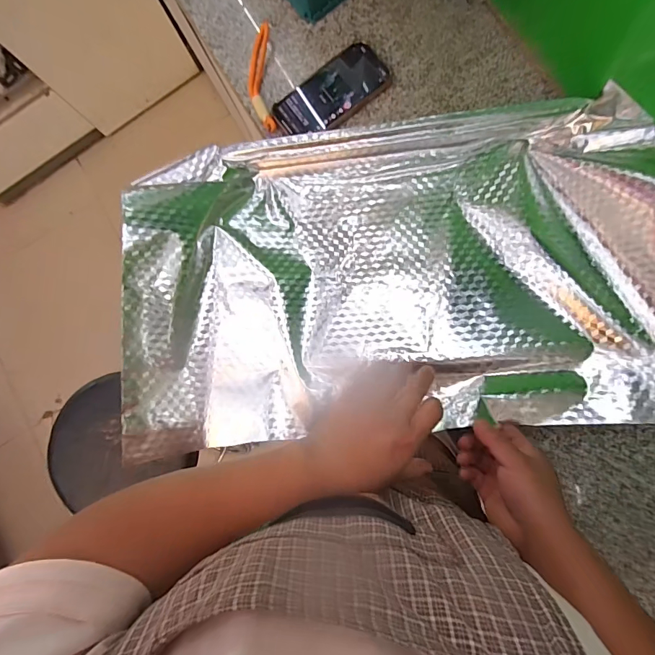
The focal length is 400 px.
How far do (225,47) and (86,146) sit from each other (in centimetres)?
116.6

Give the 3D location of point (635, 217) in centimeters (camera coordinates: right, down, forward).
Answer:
(30.3, -10.8, 39.5)

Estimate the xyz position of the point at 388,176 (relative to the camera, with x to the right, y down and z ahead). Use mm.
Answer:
(76, -189, 502)

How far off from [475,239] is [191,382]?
0.377 meters

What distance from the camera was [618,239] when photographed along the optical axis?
40.9cm

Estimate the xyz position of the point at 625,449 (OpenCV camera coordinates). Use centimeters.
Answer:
(33.3, 13.7, 45.0)

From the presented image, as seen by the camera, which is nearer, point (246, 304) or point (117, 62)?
point (246, 304)

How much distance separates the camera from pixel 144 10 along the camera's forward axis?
1.087 m

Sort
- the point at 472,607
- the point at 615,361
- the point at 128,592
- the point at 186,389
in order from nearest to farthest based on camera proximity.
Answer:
1. the point at 472,607
2. the point at 128,592
3. the point at 615,361
4. the point at 186,389

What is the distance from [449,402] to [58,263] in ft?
5.587

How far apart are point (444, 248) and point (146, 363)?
1.228 feet

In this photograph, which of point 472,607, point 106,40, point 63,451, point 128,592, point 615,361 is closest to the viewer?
point 472,607

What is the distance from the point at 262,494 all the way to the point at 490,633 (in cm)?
18.1

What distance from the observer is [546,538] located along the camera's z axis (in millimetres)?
336

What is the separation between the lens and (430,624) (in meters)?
0.200

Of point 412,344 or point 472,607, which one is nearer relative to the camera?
point 472,607

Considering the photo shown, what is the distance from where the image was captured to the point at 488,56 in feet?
1.632

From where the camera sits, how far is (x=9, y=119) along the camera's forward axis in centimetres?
119.4

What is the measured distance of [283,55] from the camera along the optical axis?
20.96 inches

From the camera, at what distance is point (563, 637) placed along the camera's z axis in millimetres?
200

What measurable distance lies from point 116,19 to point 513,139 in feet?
3.835

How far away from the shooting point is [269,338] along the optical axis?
485 mm

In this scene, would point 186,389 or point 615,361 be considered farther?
point 186,389
